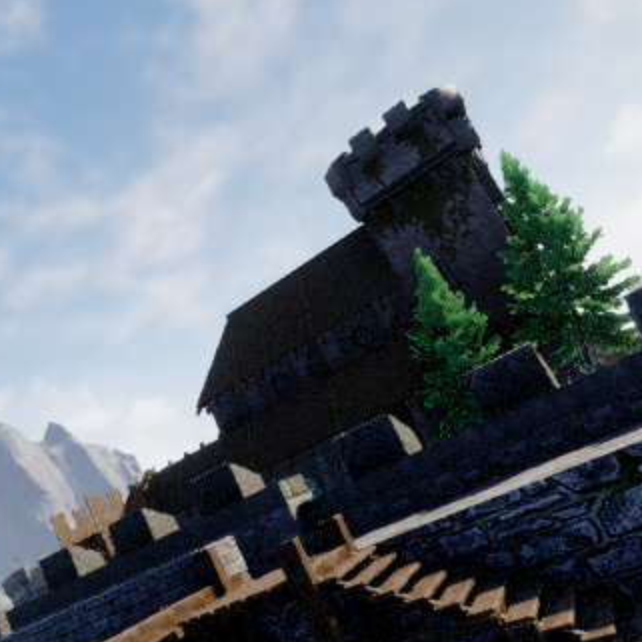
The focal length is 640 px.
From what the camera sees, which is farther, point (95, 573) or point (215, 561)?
point (95, 573)

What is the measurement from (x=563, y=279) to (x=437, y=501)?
20.4 metres

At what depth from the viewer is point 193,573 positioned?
10415 mm

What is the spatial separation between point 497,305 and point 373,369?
7.19 meters

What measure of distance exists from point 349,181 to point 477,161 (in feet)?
22.6

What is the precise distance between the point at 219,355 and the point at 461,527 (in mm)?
35893

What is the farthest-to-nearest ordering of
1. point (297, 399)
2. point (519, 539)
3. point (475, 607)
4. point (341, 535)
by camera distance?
1. point (297, 399)
2. point (341, 535)
3. point (519, 539)
4. point (475, 607)

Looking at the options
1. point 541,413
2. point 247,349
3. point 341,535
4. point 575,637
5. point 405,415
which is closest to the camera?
point 575,637

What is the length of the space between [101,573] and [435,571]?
1016cm

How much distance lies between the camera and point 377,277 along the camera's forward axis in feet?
130

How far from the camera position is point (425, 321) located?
3151 centimetres

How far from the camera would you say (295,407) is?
1513 inches

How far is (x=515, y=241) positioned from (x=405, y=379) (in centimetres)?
845

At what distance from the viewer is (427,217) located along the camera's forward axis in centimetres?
3866

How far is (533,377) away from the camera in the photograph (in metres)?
12.9

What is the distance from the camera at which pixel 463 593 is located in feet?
26.2

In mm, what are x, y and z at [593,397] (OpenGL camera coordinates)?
(4665, -1445, -12316)

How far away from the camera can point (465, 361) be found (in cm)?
2987

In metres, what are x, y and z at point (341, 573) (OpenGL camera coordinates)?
(0.26, -3.37, -8.33)

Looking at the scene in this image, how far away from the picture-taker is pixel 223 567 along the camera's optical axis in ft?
33.6

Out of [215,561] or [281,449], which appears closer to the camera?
[215,561]

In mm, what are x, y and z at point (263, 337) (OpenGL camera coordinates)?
(-3987, -1201, -42572)

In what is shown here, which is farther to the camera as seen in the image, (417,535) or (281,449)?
(281,449)
